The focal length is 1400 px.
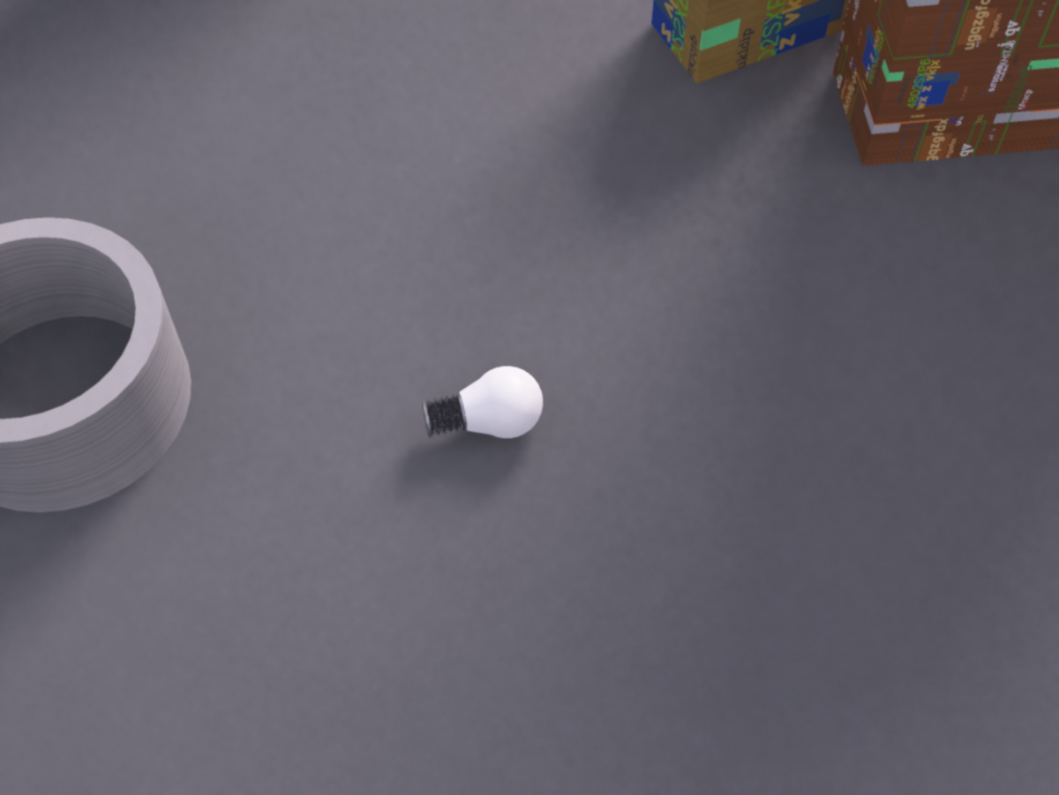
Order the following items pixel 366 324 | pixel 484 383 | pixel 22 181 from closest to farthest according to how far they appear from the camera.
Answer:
pixel 484 383
pixel 366 324
pixel 22 181

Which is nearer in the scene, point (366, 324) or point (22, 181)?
point (366, 324)

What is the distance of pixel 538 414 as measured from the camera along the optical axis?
496 mm

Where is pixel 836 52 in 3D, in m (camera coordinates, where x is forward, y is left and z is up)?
(0.612, -0.134, 0.151)

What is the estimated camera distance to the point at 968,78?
0.539 metres

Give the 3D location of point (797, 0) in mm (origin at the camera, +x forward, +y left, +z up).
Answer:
(587, -113, 167)

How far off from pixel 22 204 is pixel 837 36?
35.5cm

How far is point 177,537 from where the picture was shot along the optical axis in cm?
48.6

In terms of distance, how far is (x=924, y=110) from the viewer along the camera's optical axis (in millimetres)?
551

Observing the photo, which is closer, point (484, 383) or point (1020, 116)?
point (484, 383)

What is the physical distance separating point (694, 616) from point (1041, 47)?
0.837 ft

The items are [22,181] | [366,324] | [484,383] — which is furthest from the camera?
[22,181]

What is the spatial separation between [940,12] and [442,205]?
20.3cm

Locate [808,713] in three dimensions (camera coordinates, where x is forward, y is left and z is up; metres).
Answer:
(0.451, -0.090, -0.102)

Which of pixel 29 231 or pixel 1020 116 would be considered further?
pixel 1020 116

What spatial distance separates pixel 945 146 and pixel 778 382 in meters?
0.134

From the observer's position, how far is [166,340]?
0.483 meters

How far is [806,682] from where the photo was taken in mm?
456

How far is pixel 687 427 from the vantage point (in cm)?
50.9

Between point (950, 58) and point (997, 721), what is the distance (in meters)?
0.245

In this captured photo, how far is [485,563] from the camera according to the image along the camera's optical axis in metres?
0.480

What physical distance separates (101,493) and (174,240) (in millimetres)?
117

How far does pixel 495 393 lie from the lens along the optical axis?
0.488m
